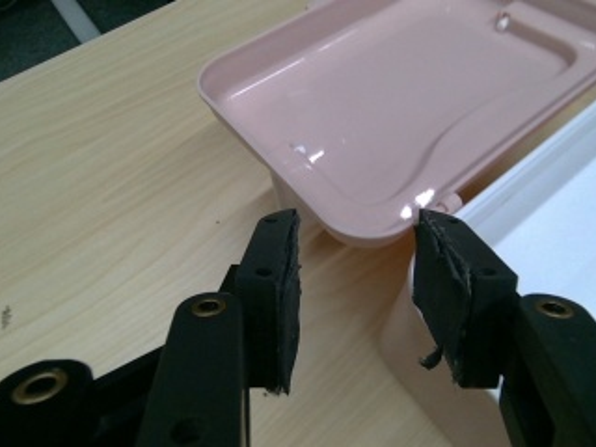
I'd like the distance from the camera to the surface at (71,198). About 326 mm
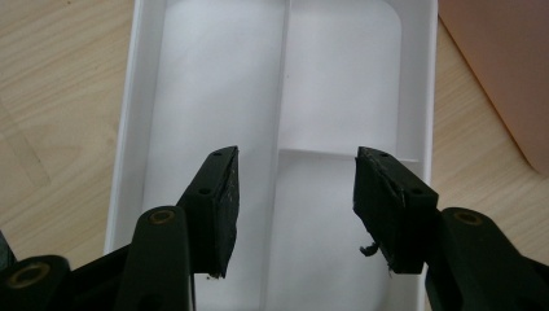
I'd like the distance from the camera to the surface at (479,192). About 172 mm
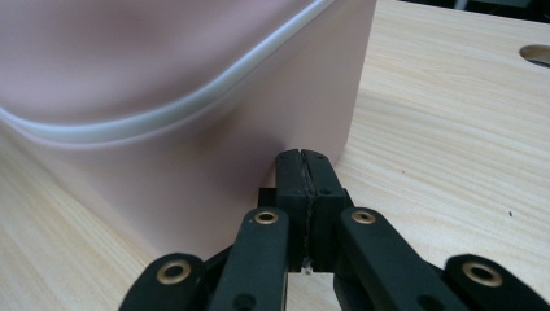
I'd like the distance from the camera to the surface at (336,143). About 184 mm
